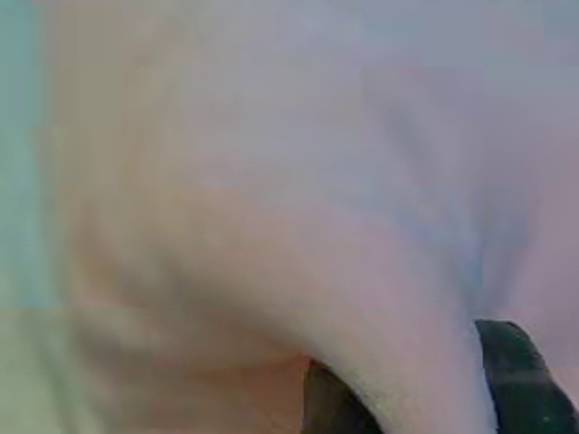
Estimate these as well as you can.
**Which is further off, the spot at (344, 334) or the spot at (191, 429)?**
spot at (191, 429)

**Estimate how far the spot at (421, 325) lies from the spot at (191, 429) in the physical scene. Measure in metres. Round it. Leave out the unit.**
0.07

**From where this photo was taken, how far away is the spot at (489, 416), in metres? Round it. Leave out the unit.**
0.06

**How far back from the lens is the spot at (291, 208), in metres? Round it. Leave out the unit.**
0.08

**From where the camera stands, is the spot at (249, 248) or the spot at (385, 404) closer?**
spot at (385, 404)

**Guess how far the spot at (421, 325) is from the lens. Measure in metres. Round it. Leave out the unit.**
0.07

**For the log: distance between the spot at (489, 416) and the spot at (249, 248), in metres? Round it. Leave out the unit.**
0.03

